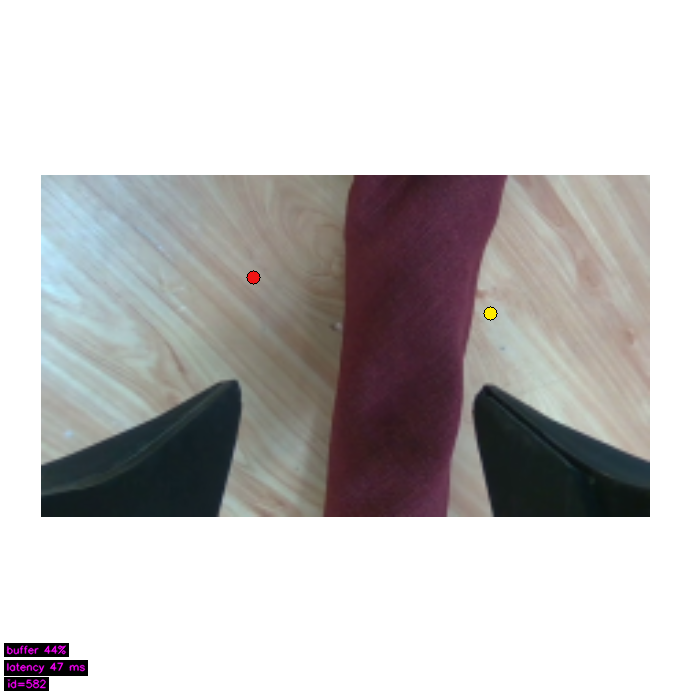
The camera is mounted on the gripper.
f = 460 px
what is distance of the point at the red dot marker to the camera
Around 19.5 cm.
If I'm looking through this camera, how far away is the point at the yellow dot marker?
Around 22.9 cm.
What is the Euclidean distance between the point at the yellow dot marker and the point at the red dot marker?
Around 11.8 cm.
